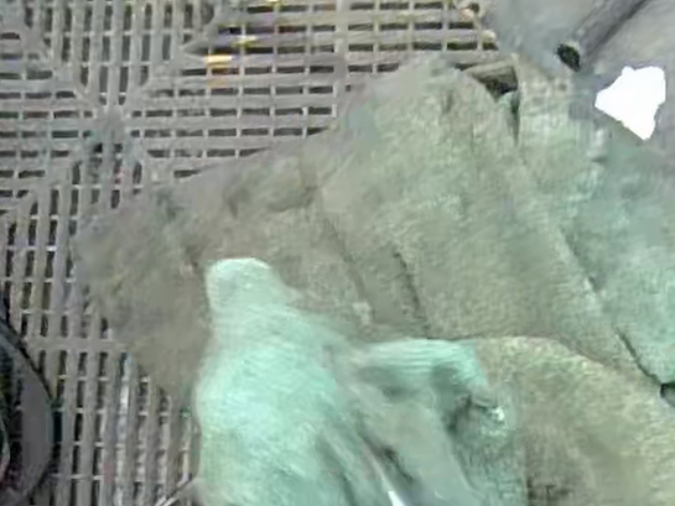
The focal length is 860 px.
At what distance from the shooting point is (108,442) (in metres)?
0.496

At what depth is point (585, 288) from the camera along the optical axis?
453mm

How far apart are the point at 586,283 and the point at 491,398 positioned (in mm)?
96

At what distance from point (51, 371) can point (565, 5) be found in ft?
1.242

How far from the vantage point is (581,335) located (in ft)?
1.474

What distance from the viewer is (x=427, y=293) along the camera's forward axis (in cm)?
44.1

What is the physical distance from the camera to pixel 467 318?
448mm

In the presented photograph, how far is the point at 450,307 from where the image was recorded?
0.446 m

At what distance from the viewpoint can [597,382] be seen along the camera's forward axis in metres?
0.430

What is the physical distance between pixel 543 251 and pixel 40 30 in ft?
1.108

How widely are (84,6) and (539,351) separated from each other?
0.351 m

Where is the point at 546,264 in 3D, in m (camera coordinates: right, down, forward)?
(0.100, 0.008, 0.454)

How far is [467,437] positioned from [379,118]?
0.185 metres

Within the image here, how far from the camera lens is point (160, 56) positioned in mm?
554

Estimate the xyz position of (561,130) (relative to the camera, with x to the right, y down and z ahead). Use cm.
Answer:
(10.6, -5.6, 46.4)

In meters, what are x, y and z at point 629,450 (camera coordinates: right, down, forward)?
(0.131, 0.092, 0.413)

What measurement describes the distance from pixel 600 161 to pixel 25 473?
35.8 cm

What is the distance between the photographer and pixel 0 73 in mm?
548
